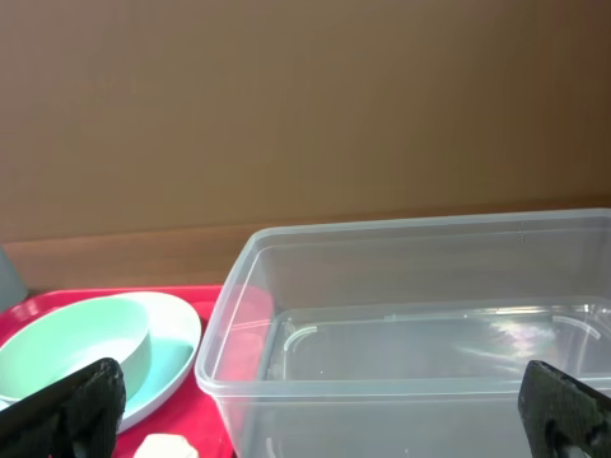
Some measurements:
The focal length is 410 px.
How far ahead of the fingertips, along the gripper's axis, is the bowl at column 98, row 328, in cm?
Something like 23.1 centimeters.
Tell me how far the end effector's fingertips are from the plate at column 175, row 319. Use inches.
That's about 13.1 inches.
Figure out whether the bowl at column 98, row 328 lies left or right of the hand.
Should be left.
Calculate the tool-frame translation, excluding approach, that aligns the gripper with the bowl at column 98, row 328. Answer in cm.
The alignment correction needed for the bowl at column 98, row 328 in the gripper's frame is 20.7 centimeters to the left and 17.0 centimeters down.
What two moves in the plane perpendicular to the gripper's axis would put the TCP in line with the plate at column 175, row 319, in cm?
You'd move 14.2 centimeters to the left and 17.2 centimeters down.
